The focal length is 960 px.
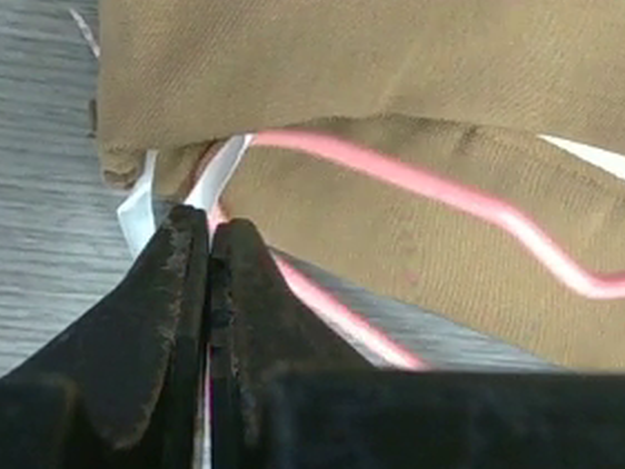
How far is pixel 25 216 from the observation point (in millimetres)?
186

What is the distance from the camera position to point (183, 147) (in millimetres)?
176

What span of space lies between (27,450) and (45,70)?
15.2 cm

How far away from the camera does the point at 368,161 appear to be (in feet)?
0.63

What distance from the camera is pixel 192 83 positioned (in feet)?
0.53

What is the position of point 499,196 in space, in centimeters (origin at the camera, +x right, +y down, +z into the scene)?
(3.7, -0.8, 20.0)

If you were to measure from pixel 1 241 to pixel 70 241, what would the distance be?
14mm

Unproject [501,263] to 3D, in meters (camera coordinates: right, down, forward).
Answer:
(0.039, 0.005, 0.205)

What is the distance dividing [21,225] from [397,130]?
76 mm

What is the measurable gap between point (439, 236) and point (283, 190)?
1.35 inches

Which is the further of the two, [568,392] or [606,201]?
[606,201]

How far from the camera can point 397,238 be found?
200 mm

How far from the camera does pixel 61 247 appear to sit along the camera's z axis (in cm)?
19.1

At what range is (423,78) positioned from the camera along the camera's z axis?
18.1 cm

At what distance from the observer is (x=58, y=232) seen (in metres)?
0.19

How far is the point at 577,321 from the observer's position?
0.21 m

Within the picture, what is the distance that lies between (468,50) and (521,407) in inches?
5.93

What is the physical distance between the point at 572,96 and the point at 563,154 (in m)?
0.01

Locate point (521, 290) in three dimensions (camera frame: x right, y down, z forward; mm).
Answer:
(43, 11, 208)
